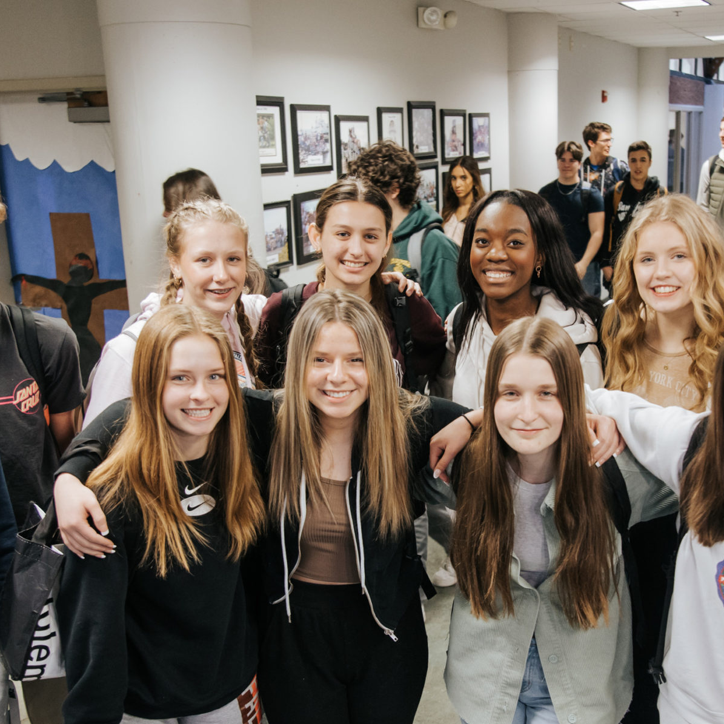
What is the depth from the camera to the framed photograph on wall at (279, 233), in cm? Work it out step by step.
Opposite edges: (277, 201), (279, 267)
Real size parallel to the image plane ≈ 37.8 cm
Size in pixels = √((279 − 277)² + (267 − 201)²) = 66 px
Focal length ≈ 940 px
Depth = focal length × real size ÷ size in pixels = 940 × 37.8 ÷ 66 = 538.4 cm
